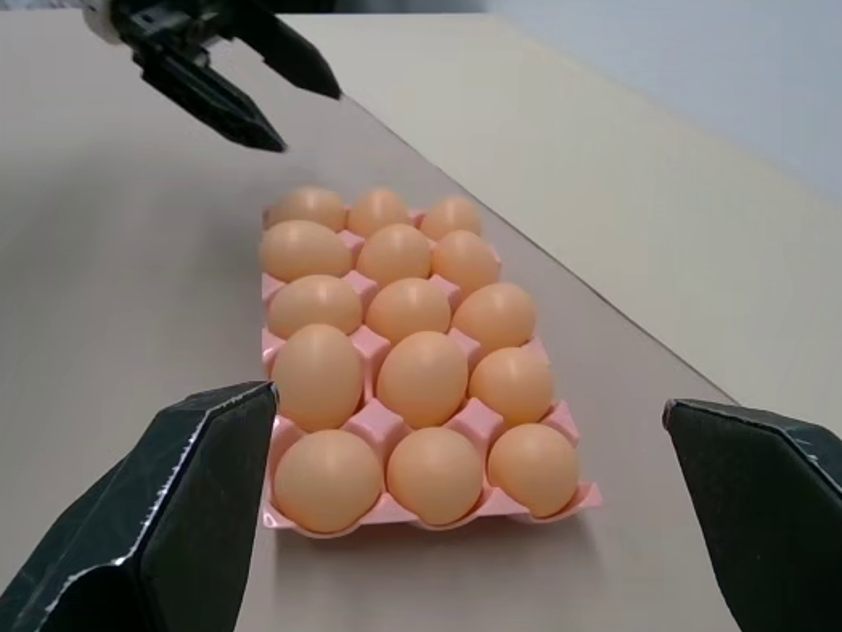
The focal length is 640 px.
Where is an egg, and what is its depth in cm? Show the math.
Position in the image: (436, 468)
Edge pixels: (398, 446), (476, 503)
Size in the image = √((476 − 398)² + (503 − 446)²) = 97 px
Physical size ≈ 3.7 cm
Depth = focal length × physical size / size in the image = 640 × 3.7 / 97 = 24.4 cm
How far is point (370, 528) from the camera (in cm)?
26.0
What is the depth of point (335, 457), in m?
0.233
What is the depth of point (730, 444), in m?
0.085
